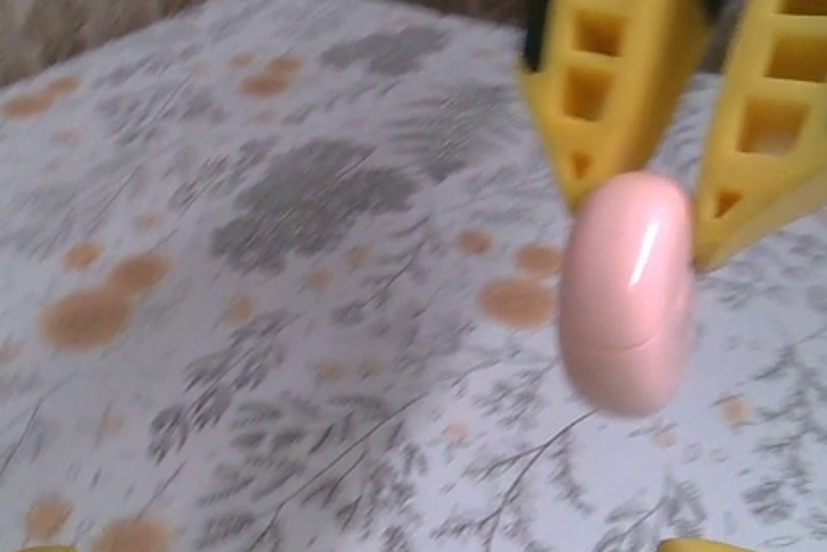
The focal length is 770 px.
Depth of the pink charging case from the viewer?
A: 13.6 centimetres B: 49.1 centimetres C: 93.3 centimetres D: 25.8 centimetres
A
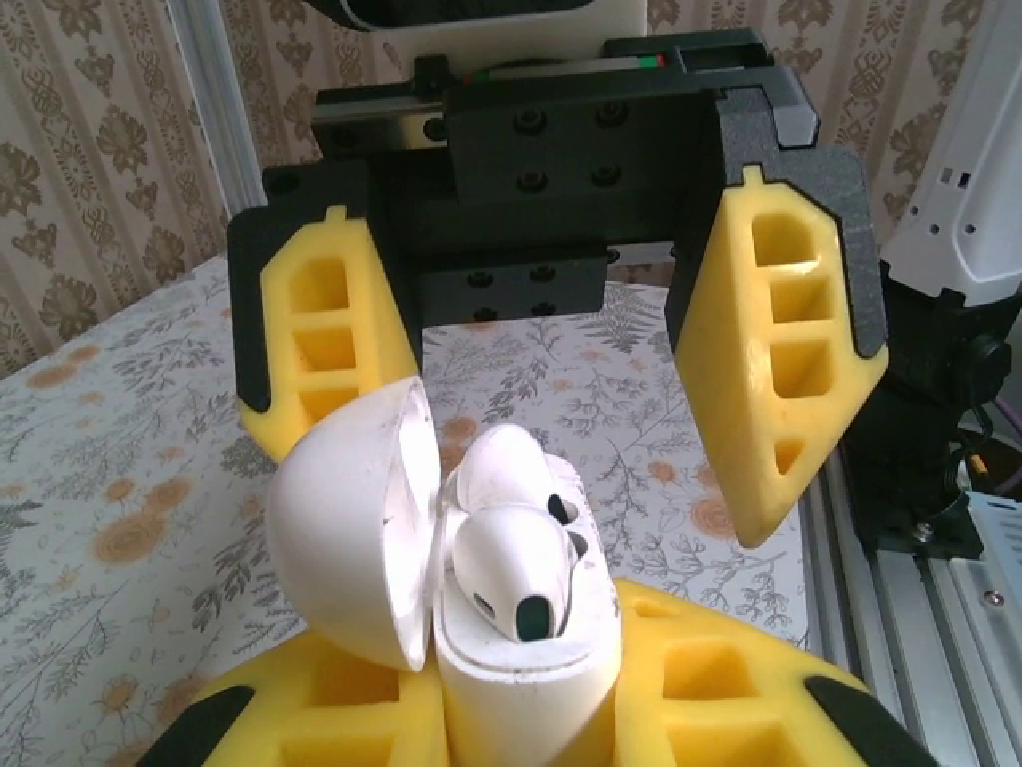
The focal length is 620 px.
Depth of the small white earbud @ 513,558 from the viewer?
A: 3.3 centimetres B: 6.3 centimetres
B
